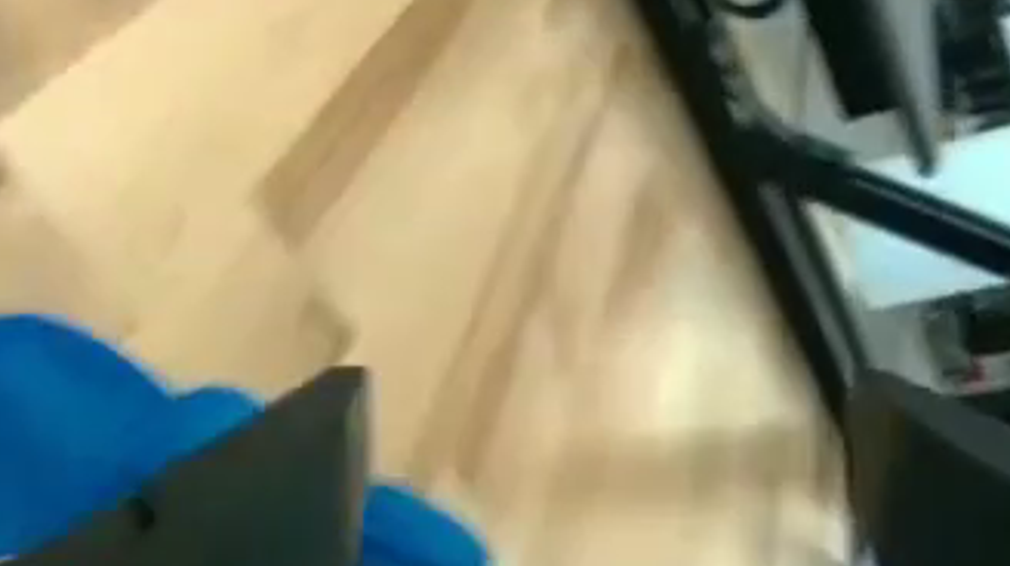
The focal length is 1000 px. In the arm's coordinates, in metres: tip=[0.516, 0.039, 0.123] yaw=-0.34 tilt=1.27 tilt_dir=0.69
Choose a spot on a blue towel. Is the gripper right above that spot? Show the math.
Blue towel: at (23, 429)
Where the gripper would land: (8, 560)
Error right in the image ≈ -0.006 m
Error up in the image ≈ 0.019 m
Image right, in the arm's axes = (cos(yaw), sin(yaw)) = (cos(-0.34), sin(-0.34)) = (0.943, -0.333)
Image up, in the arm's axes = (-sin(yaw), cos(yaw)) = (0.333, 0.943)
Move = error right · image right + error up · image up = -0.006 · (0.943, -0.333) + 0.019 · (0.333, 0.943) = (0.001, 0.020) m
New position = tip + move = (0.516, 0.039) + (0.001, 0.020) = (0.517, 0.059) m
Length of the move = √(0.001² + 0.020²) = 0.02002 m
Lined up (within 0.02 m)? 0.02002 ≥ 0.02, so no
